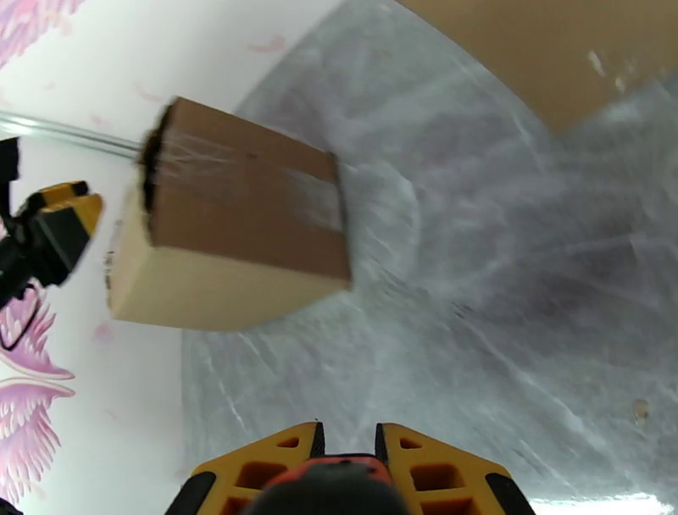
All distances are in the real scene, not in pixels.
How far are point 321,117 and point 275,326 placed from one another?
22.9 centimetres

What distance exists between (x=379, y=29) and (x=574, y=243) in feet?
0.985

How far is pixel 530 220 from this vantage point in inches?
7.20

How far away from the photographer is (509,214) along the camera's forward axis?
0.636 ft

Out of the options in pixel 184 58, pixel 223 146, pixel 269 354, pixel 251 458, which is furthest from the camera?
pixel 184 58

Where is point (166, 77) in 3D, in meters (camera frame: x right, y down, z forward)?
(-0.322, -0.318, 0.505)

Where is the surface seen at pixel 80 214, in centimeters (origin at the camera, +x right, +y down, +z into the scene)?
(-22.1, -3.5, 22.6)

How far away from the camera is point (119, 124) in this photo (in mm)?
598

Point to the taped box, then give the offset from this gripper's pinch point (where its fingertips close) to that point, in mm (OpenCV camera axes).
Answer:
(241,228), offset (-74, -68, 141)

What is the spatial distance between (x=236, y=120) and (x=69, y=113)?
0.611m

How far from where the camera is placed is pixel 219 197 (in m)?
0.226

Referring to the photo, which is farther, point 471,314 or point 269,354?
point 269,354

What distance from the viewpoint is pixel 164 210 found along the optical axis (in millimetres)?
194

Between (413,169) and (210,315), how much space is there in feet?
0.738

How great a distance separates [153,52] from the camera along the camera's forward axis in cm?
44.2

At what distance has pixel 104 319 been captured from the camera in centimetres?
57.7

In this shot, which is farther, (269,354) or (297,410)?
(269,354)

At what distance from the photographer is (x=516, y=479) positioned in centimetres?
15.4
